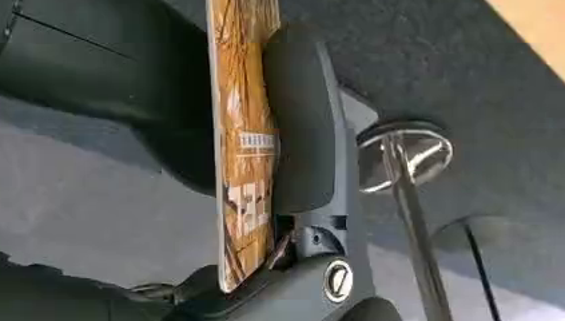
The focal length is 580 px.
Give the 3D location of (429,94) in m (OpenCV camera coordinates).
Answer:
(0.387, -0.174, 1.530)

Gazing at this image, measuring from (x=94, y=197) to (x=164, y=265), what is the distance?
511 mm

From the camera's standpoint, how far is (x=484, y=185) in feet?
6.50

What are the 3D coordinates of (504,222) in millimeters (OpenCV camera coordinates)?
(864, 243, 2248)

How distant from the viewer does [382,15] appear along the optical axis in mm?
1276

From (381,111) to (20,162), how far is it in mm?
953

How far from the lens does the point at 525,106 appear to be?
1.63 metres

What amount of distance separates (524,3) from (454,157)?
5.254 ft

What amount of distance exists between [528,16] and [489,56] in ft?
4.11

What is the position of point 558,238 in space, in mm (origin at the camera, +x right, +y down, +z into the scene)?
(1182, 335, 2460)

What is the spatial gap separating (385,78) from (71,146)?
808mm

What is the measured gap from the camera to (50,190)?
1.59m

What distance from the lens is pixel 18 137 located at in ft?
4.57

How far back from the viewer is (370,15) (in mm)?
1271

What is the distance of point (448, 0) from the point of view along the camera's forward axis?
1.27 meters

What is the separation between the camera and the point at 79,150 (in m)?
1.48

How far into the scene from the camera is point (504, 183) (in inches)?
78.34

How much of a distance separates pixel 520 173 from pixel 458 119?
17.87 inches
